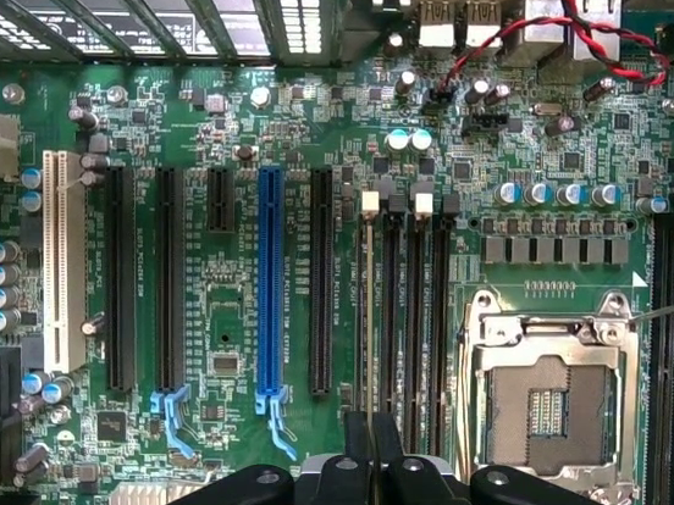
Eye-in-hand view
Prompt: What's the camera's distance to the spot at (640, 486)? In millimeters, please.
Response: 206 millimeters

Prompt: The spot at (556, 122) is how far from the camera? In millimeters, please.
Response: 189 millimeters

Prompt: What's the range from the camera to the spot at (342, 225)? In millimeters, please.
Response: 199 millimeters

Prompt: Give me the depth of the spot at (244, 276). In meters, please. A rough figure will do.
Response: 0.20 meters

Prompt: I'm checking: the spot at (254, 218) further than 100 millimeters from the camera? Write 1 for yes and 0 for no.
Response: 1

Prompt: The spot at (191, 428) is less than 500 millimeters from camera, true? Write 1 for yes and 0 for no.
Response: 1

